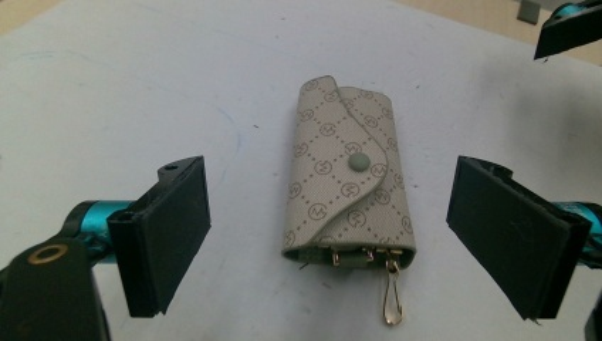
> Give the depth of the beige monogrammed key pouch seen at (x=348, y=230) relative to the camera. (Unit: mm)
136 mm, roughly.
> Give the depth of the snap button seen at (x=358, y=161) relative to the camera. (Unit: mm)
151 mm, roughly.
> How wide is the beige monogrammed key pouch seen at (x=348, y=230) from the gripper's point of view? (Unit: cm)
Somewhere near 5.8 cm.
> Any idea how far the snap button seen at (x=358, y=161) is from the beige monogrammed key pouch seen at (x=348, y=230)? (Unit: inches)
Around 1.4 in.
